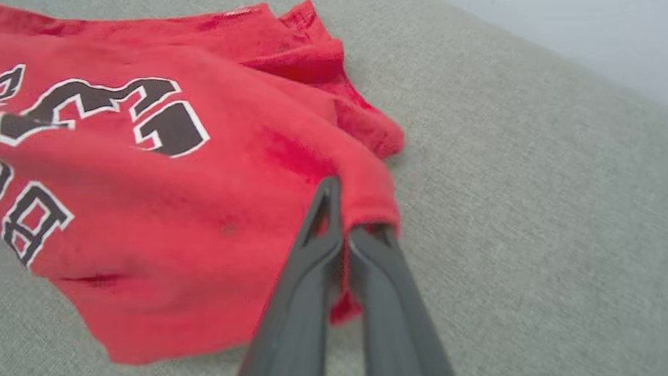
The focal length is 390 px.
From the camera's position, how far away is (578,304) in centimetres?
20.9

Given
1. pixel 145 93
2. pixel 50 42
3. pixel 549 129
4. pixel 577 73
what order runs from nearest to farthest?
pixel 145 93, pixel 50 42, pixel 549 129, pixel 577 73

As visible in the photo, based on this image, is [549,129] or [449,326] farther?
[549,129]

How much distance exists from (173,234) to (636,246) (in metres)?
0.260

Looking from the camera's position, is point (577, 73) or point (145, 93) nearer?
point (145, 93)

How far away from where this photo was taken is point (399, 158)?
24.8 centimetres

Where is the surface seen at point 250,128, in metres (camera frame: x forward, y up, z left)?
(0.156, 0.024, 0.034)

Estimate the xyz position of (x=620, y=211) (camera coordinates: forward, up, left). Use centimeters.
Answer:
(24.1, -1.6, -18.5)

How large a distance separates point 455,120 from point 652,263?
148mm

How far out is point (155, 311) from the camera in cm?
15.2

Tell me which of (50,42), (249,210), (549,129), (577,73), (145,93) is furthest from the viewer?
(577,73)

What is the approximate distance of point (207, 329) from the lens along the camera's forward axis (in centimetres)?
15.0

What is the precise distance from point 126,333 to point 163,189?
63mm

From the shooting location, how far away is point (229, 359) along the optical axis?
0.191 m

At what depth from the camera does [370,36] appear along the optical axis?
315 millimetres

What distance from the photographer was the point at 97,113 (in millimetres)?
186

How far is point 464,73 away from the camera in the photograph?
29.9 cm

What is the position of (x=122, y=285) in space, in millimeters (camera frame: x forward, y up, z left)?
(154, -38, 84)

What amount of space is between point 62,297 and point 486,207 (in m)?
0.242

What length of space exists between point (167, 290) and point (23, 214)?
0.076 m

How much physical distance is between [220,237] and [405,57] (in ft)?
0.737

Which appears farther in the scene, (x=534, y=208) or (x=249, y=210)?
(x=534, y=208)

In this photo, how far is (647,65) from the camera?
425 mm
